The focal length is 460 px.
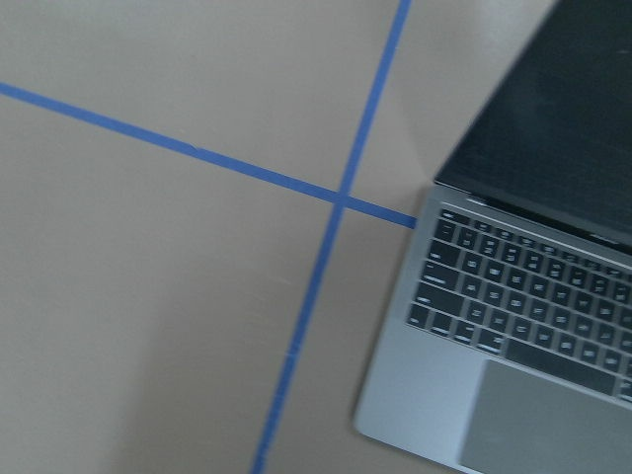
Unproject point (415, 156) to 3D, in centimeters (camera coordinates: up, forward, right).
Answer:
(7.2, 40.2, 8.7)

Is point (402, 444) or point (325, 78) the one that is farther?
point (325, 78)

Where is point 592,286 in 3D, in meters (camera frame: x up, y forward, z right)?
(-0.040, 0.384, 0.232)

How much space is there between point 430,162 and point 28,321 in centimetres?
36.8

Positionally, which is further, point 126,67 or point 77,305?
point 126,67

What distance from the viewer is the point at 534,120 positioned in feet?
0.955

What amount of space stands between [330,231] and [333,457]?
184 millimetres

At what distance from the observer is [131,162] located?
400 millimetres

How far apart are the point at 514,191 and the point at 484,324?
112mm

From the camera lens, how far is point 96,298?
0.385 metres

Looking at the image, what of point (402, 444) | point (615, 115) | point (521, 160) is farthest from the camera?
point (402, 444)

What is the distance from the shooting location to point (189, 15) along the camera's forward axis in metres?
0.417

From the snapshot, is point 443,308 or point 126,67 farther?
point 126,67

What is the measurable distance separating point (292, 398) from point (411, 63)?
1.015 feet

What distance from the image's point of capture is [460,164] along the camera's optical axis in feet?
1.181

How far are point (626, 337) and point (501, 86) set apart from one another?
250 millimetres

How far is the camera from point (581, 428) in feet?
1.209

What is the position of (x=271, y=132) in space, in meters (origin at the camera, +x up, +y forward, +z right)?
(0.094, 0.404, -0.040)

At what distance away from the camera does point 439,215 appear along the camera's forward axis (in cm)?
39.1

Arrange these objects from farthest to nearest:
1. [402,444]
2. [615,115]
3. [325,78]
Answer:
[325,78] → [402,444] → [615,115]

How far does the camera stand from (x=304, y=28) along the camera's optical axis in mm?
416

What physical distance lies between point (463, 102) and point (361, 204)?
131 mm

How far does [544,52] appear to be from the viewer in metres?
0.241
